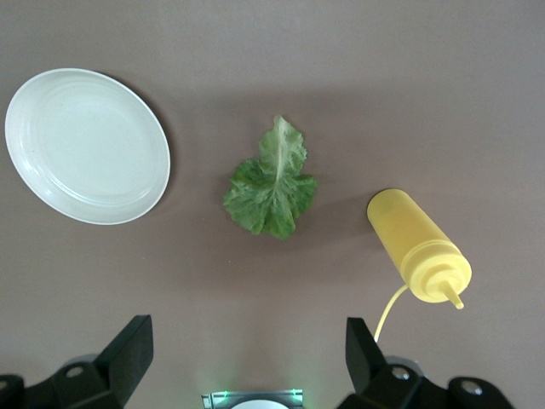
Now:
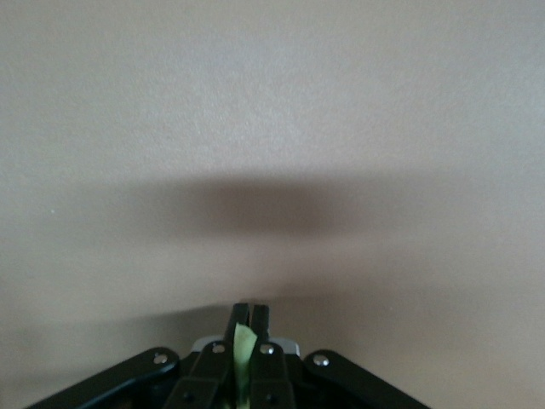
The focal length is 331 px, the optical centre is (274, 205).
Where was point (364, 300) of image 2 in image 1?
[322, 126]
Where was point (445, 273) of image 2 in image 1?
[355, 117]
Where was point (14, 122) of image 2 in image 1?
[191, 43]
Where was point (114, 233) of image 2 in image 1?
[228, 92]
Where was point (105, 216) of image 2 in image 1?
[224, 84]
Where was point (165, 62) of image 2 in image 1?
[252, 21]
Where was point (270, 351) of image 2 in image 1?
on the gripper
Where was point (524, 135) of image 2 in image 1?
[392, 61]
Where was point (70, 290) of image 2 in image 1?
[209, 114]
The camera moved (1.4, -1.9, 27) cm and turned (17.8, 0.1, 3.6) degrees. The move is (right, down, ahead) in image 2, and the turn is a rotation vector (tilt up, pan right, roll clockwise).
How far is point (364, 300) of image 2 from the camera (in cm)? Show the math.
Same point in image 1: (322, 126)
Lens distortion: small
Corrected for the turn = (322, 126) rotated by (-17.8, -0.1, -3.6) degrees = (318, 228)
Parallax in y = 228 - 300 = -72 px
Pixels from centre = 228 - 205 = 23 px
Depth = (focal length · move down - pixels from centre · move ahead) / parallax = (331 · (-1.9) - 23 · 27) / (-72) = (-628.9 - 621) / (-72) = -1249.9 / (-72) = 17.4 cm
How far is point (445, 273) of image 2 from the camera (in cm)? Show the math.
Same point in image 1: (355, 117)
Lens distortion: small
Corrected for the turn = (355, 117) rotated by (-17.8, -0.1, -3.6) degrees = (349, 217)
Parallax in x = 349 - 445 = -96 px
Pixels from centre = 349 - 274 = 75 px
Depth = (focal length · move right - pixels from centre · move ahead) / parallax = (331 · 1.4 - 75 · 27) / (-96) = (463.4 - 2025) / (-96) = -1561.6 / (-96) = 16.3 cm
